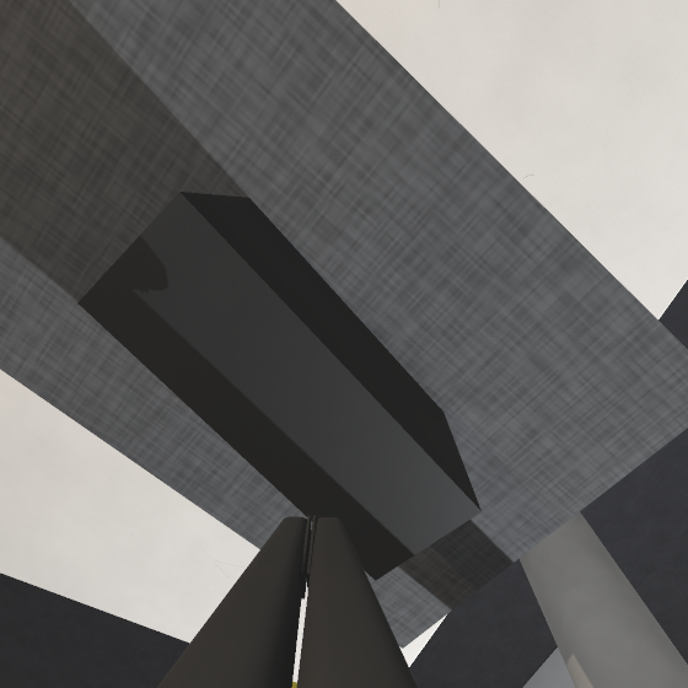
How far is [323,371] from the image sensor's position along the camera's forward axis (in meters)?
0.14

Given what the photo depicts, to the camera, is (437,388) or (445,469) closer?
(445,469)

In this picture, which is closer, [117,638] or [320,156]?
[320,156]

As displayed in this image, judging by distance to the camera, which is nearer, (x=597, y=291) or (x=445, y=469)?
(x=445, y=469)

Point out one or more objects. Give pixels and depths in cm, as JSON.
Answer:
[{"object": "block", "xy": [286, 375], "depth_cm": 14.6}]

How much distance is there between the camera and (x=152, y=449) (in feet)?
0.83

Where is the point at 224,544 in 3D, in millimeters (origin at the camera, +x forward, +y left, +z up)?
(272, 76, -128)

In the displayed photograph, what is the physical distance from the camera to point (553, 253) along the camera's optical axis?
0.21m

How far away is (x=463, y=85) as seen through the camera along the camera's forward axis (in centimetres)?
18.8

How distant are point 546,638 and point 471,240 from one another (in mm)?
1815

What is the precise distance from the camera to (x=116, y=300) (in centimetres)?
14.0

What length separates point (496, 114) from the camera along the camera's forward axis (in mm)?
191

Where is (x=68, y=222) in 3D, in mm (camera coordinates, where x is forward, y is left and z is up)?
(214, 138, 61)

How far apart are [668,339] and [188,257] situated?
23.1 centimetres

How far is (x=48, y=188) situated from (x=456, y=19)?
20.4 cm

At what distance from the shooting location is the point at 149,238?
0.13m

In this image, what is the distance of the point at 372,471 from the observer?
15.5cm

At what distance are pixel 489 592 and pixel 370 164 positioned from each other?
1639 mm
